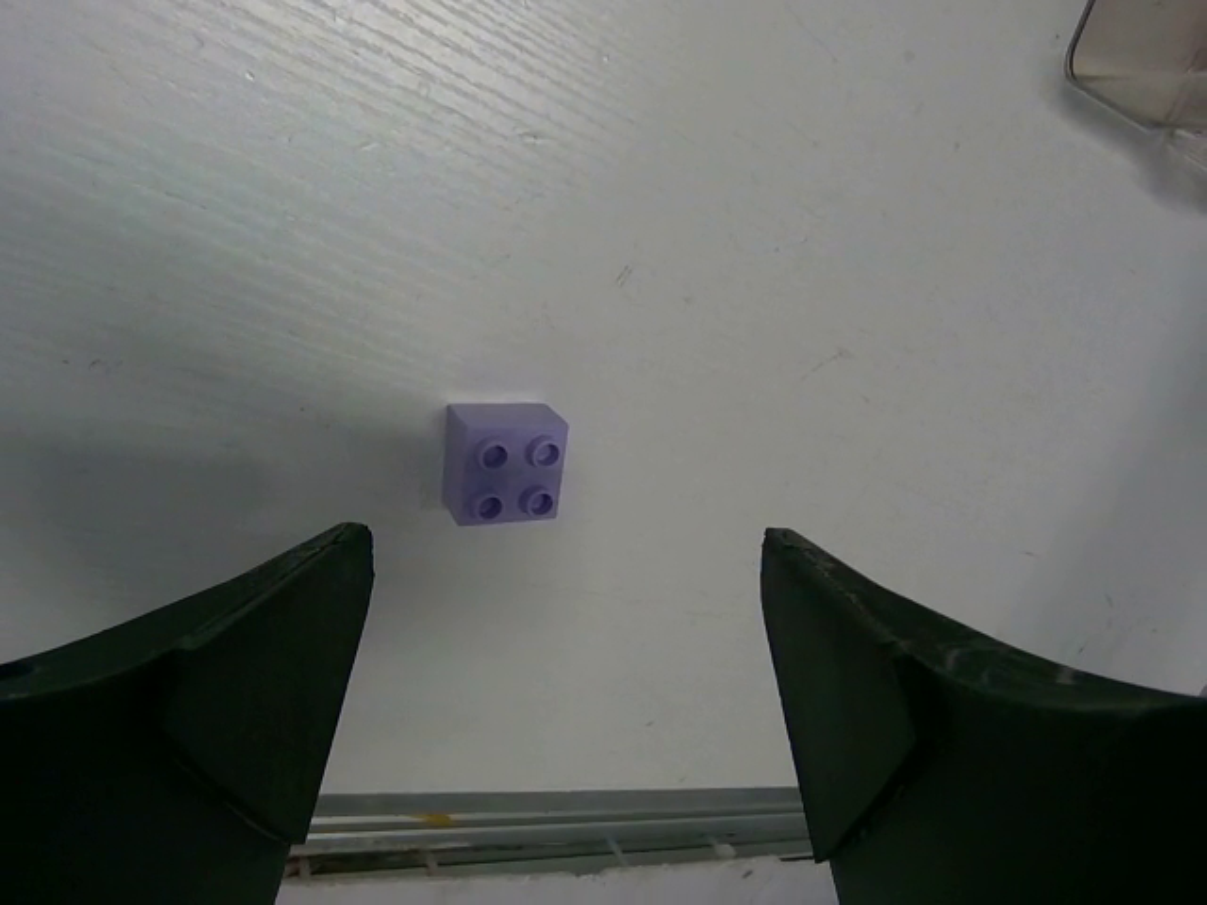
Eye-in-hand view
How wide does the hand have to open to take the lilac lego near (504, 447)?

3.4 cm.

